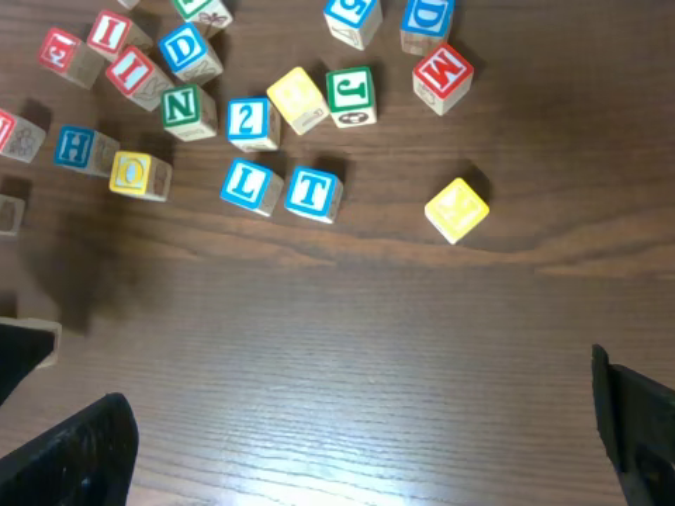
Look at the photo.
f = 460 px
Prompt: From this vantage point, how far off is point (501, 20)? Round it.
Response: Roughly 32 centimeters.

Prompt: What is the distance between the camera and point (65, 274)? Round it.
Response: Roughly 37 centimeters.

Prompt: So how far away from us is point (18, 304) in this picture? Round it.
Response: Roughly 38 centimeters.

Prompt: What's the depth to point (515, 205)? Round it.
Response: Roughly 31 centimeters.

Prompt: Estimate how far from the lens point (79, 90) is. Round it.
Response: Roughly 38 centimeters.

Prompt: Let me know the depth of point (495, 274). Round it.
Response: Roughly 31 centimeters.

Prompt: Camera distance of point (214, 114)? Round it.
Response: Roughly 35 centimeters.

